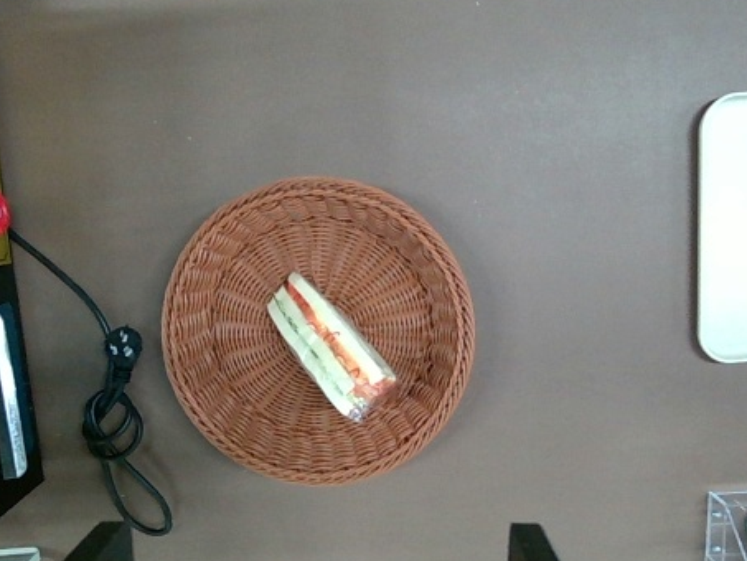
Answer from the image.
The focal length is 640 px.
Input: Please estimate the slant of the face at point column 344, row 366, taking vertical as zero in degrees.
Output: 50
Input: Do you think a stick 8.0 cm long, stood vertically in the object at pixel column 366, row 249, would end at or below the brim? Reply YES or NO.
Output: NO.
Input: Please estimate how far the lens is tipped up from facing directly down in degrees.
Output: 6
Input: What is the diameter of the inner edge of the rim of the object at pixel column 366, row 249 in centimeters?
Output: 27.4
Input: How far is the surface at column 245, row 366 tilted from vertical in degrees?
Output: 89
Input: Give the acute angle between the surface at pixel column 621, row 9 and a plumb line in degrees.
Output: 90
